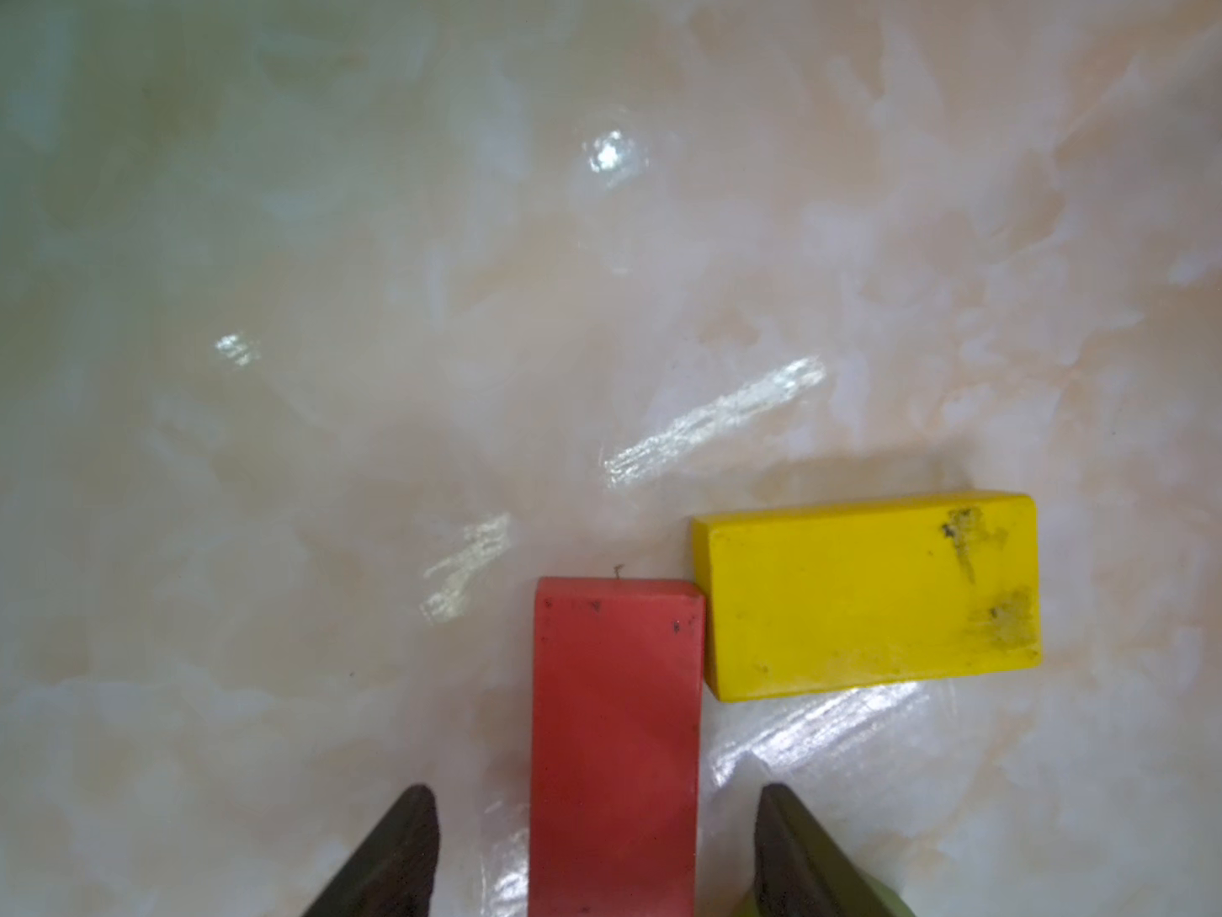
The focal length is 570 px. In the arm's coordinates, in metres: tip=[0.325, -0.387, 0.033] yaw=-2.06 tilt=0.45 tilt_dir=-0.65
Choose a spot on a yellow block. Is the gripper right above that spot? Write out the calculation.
Yellow block: pixel (884, 590)
Where the gripper would land: (602, 804)
Gap right in the image: about 0.050 m
Gap up in the image: about 0.033 m
Image right, in the arm's axes = (cos(yaw), sin(yaw)) = (cos(-2.06), sin(-2.06)) = (-0.470, -0.883)
Image up, in the arm's axes = (-sin(yaw), cos(yaw)) = (0.883, -0.470)
Move = gap right * image right + gap up * image up = 0.050 * (-0.470, -0.883) + 0.033 * (0.883, -0.470) = (0.006, -0.060) m
Goal = tip + move = (0.325, -0.387) + (0.006, -0.060) = (0.331, -0.447) m
Length of the move = sqrt(0.006^2 + (-0.060)^2) = 0.060 m
Lined up (within 0.02 m)? 0.060 >= 0.02, so no
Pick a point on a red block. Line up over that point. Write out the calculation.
Red block: pixel (620, 636)
Where the gripper would land: (602, 804)
Gap right in the image: about 0.004 m
Gap up in the image: about 0.027 m
Image right, in the arm's axes = (cos(yaw), sin(yaw)) = (cos(-2.06), sin(-2.06)) = (-0.470, -0.883)
Image up, in the arm's axes = (-sin(yaw), cos(yaw)) = (0.883, -0.470)
Move = gap right * image right + gap up * image up = 0.004 * (-0.470, -0.883) + 0.027 * (0.883, -0.470) = (0.022, -0.016) m
Goal = tip + move = (0.325, -0.387) + (0.022, -0.016) = (0.347, -0.403) m
Length of the move = sqrt(0.022^2 + (-0.016)^2) = 0.027 m
Lined up to begin with (within 0.02 m)? 0.027 >= 0.02, so no
